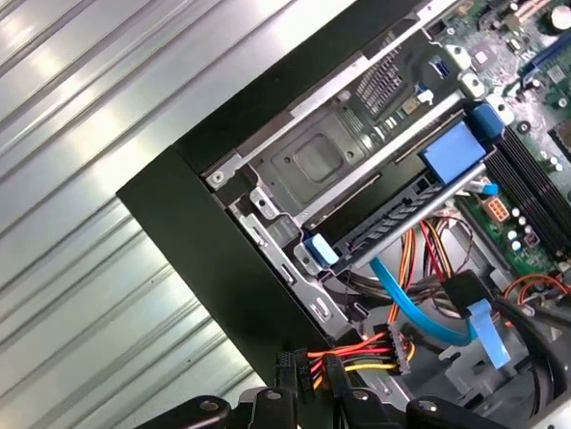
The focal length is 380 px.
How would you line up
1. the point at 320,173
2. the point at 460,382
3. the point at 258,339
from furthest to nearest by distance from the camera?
1. the point at 320,173
2. the point at 460,382
3. the point at 258,339

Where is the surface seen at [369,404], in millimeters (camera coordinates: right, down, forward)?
(23, 52, 102)

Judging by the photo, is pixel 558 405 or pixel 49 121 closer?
pixel 558 405

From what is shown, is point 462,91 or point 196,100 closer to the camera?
point 462,91

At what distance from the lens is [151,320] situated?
1.150 ft

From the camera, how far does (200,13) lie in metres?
0.351

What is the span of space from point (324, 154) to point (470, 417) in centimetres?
26.9

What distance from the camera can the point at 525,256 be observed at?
0.330 metres

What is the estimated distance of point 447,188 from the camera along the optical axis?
20.0 cm

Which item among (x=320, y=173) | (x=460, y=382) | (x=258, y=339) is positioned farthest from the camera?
(x=320, y=173)

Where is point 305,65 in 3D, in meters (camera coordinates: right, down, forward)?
(0.009, -0.068, 0.175)

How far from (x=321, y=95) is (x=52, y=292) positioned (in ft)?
1.039

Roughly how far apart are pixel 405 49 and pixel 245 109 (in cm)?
10.5

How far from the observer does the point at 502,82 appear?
0.330 metres

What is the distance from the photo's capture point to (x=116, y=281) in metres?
0.351

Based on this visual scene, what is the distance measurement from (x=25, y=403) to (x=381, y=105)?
414mm

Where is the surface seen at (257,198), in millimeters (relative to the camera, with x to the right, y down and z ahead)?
(-14, -8, 189)

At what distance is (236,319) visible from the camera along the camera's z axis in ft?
0.576

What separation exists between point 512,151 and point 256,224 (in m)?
0.261

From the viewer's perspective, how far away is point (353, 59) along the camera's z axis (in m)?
0.179

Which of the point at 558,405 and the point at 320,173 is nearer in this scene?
the point at 558,405

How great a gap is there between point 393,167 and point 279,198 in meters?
0.160

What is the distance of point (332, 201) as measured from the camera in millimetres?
198
